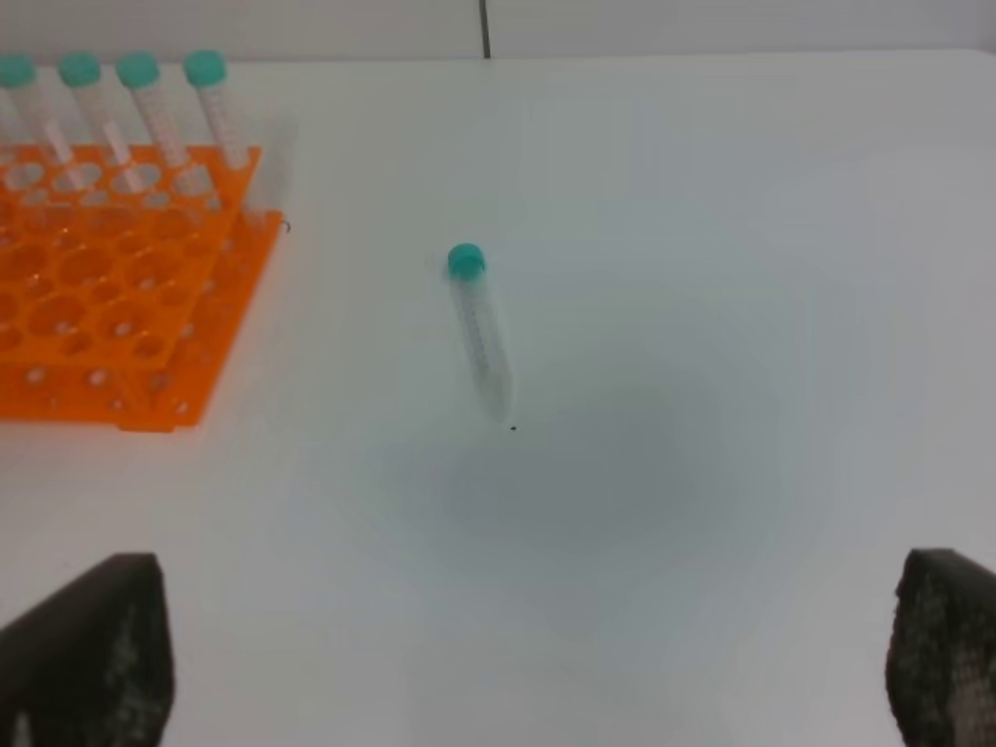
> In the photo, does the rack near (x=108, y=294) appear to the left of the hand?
Yes
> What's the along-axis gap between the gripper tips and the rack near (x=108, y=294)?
Something like 0.383 meters.
